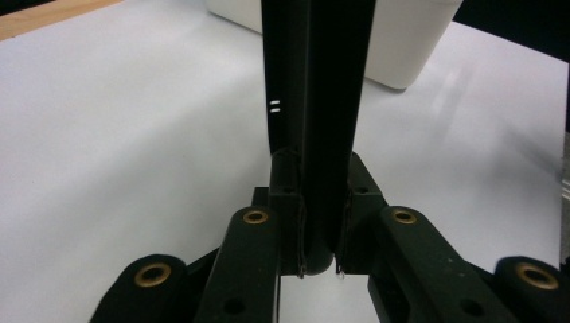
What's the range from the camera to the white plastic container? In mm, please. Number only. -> 245
